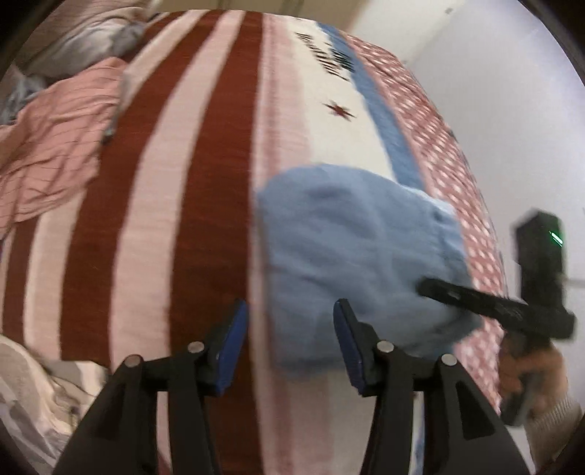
Please tell me the depth of pixel <454, 119> as seen from the camera. Answer: It's roughly 0.562 meters from the lens.
Say the depth of pixel <187, 239>. Answer: Estimated at 0.194 meters.
What's the distance between pixel <243, 77> and pixel <302, 439>? Answer: Somewhere around 0.501 meters.
